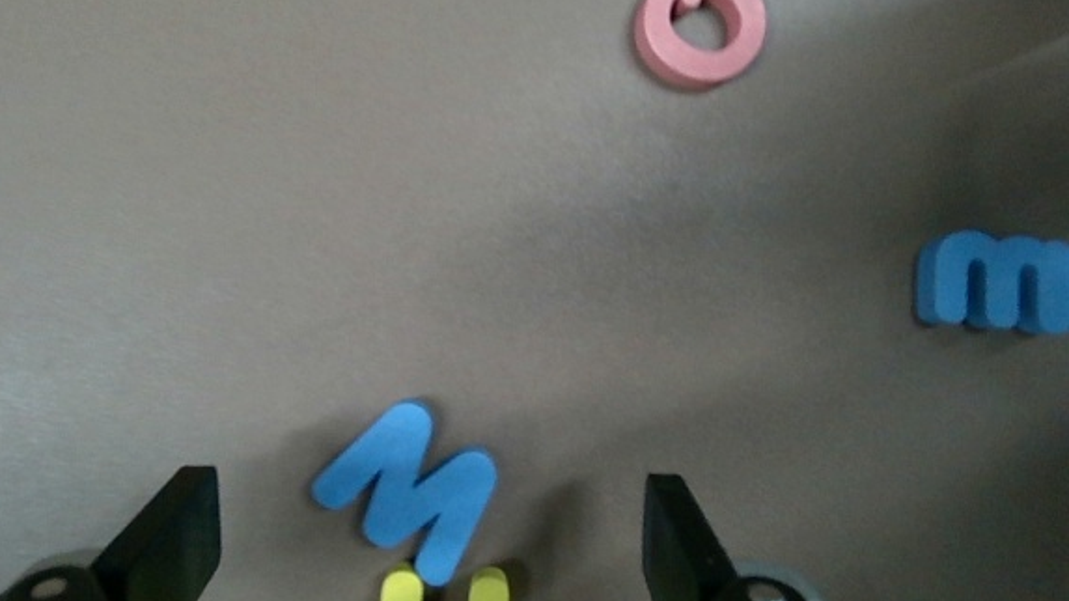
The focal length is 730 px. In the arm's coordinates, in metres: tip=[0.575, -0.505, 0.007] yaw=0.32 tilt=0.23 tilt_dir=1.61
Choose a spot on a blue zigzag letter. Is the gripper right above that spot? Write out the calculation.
Blue zigzag letter: pixel (444, 503)
Where the gripper would land: (432, 505)
Error right in the picture ≈ 0.003 m
Error up in the picture ≈ 0.000 m
Picture right, in the arm's axes = (cos(yaw), sin(yaw)) = (cos(0.32), sin(0.32)) = (0.949, 0.315)
Picture up, in the arm's axes = (-sin(yaw), cos(yaw)) = (-0.315, 0.949)
Move = error right · picture right + error up · picture up = 0.003 · (0.949, 0.315) + 0.000 · (-0.315, 0.949) = (0.003, 0.001) m
Goal = tip + move = (0.575, -0.505) + (0.003, 0.001) = (0.578, -0.504) m
Distance to move = √(0.003² + 0.001²) = 0.003 m
Lined up (within 0.02 m)? 0.003 < 0.02, so yes
